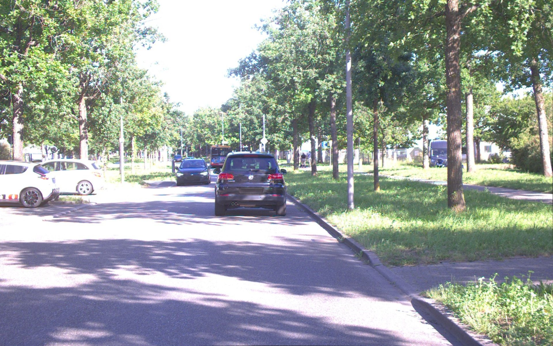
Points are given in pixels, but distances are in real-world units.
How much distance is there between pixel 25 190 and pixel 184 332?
961 inches

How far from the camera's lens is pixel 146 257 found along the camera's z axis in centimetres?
1456

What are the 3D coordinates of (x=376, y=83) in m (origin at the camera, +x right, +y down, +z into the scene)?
(3.20, -2.69, 31.05)

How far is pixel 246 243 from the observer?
55.2ft

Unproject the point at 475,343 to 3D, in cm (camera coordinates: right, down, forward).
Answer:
(164, 141, 806)

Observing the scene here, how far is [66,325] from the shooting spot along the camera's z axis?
879cm

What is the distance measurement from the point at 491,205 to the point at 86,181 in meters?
24.4

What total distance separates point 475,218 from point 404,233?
10.2 feet

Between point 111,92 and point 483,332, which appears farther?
point 111,92

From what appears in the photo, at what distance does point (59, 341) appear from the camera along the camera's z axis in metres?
8.12

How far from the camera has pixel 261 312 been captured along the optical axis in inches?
380

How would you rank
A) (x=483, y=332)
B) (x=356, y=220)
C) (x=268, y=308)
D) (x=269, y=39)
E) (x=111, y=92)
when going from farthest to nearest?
(x=269, y=39) → (x=111, y=92) → (x=356, y=220) → (x=268, y=308) → (x=483, y=332)

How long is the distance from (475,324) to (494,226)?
8295mm

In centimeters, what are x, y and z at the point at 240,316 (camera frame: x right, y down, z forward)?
(-32, 138, 935)

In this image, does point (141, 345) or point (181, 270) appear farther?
point (181, 270)

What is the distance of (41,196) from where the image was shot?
3187cm

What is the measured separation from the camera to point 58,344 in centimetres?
798

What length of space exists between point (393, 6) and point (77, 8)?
1282cm

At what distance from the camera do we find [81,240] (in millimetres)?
17726

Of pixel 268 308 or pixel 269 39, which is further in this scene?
pixel 269 39

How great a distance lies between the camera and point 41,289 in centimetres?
1128

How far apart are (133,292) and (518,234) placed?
661 cm

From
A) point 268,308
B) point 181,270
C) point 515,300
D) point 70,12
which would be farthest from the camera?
point 70,12
